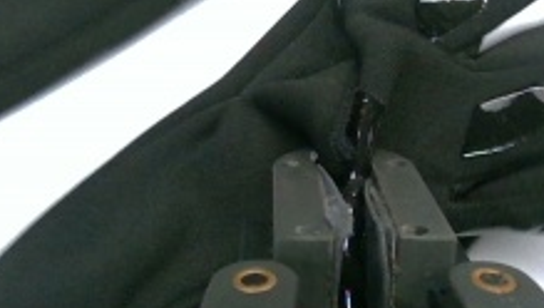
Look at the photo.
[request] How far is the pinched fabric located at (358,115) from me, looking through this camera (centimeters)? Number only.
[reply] 10.6
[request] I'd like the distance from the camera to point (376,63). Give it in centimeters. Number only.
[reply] 11.2
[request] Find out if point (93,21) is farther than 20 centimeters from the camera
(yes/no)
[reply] No
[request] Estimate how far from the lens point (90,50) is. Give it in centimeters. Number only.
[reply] 15.8
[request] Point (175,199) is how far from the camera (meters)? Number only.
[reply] 0.113
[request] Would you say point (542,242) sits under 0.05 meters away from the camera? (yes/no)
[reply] No
